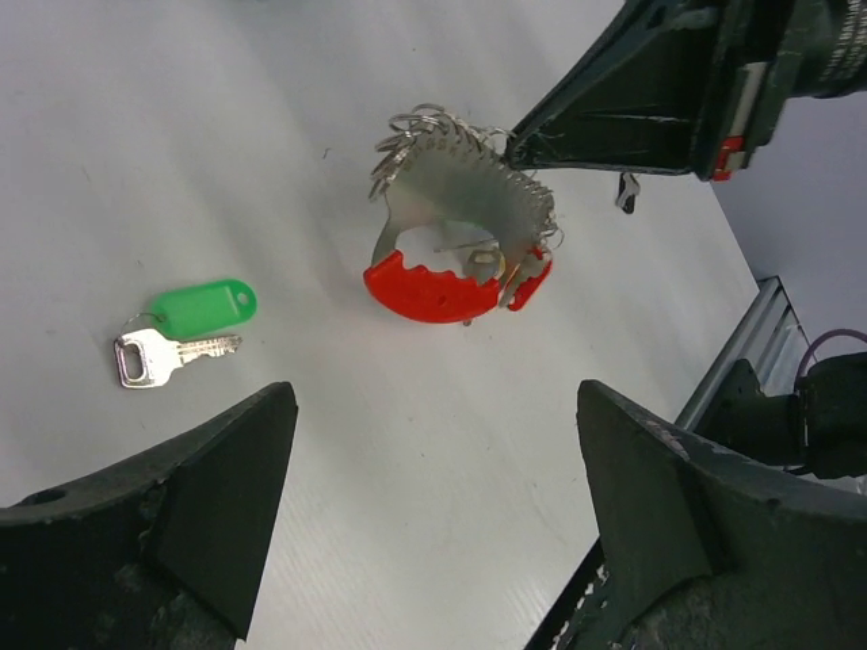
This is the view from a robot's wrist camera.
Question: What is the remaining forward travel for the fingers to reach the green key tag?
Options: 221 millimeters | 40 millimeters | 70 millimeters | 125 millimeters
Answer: 70 millimeters

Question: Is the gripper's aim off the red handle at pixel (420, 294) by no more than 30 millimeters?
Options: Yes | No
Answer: No

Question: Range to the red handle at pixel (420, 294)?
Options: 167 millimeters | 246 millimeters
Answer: 246 millimeters

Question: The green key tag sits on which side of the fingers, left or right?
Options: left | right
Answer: left

